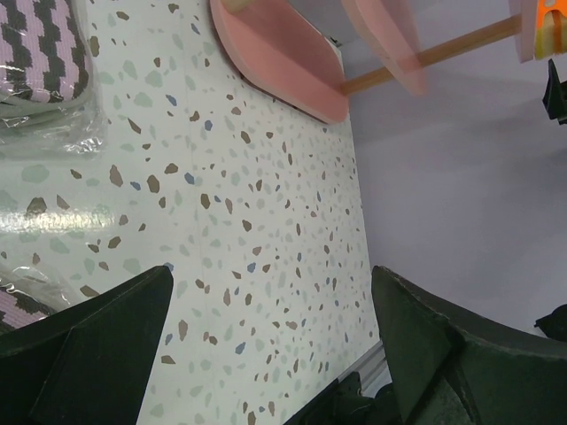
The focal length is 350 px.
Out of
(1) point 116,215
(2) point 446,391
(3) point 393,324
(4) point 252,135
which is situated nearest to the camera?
(2) point 446,391

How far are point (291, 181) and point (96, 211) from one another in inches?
13.07

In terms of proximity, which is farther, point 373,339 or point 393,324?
point 373,339

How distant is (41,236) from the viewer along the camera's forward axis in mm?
265

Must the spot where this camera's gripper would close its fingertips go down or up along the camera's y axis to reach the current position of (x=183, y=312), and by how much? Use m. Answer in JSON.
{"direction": "down", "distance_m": 0.079}

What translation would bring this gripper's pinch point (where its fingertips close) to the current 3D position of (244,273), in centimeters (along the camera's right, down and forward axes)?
(-5.0, 5.1, 30.4)

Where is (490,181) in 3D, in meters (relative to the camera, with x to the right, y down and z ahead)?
(0.416, -0.069, 0.709)

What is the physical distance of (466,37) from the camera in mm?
608

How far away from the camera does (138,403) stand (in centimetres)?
11.5

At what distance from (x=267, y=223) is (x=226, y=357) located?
0.628ft

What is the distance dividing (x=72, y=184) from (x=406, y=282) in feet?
0.94

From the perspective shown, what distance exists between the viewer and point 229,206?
1.468ft

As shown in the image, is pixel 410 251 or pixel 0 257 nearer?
pixel 0 257

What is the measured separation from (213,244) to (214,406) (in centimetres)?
18.1

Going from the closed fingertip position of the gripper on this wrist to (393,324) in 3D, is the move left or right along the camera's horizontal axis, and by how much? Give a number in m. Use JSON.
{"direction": "right", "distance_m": 0.044}

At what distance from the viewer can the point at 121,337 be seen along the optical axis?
0.336 feet

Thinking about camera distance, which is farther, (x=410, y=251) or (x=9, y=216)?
(x=410, y=251)

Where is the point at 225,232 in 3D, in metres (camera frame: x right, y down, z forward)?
(-0.080, 0.021, 0.434)

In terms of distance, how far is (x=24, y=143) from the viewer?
0.866 ft

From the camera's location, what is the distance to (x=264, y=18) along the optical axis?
52.3 centimetres

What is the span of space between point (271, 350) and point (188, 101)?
0.34m

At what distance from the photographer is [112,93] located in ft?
1.09

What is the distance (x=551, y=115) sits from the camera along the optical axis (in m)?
0.53

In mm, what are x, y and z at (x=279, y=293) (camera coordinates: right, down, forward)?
(-14, 115, 507)

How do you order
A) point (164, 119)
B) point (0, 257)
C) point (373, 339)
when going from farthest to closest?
point (373, 339)
point (164, 119)
point (0, 257)

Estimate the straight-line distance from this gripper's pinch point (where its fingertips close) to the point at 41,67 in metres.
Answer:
0.22

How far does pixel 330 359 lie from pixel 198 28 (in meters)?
0.55
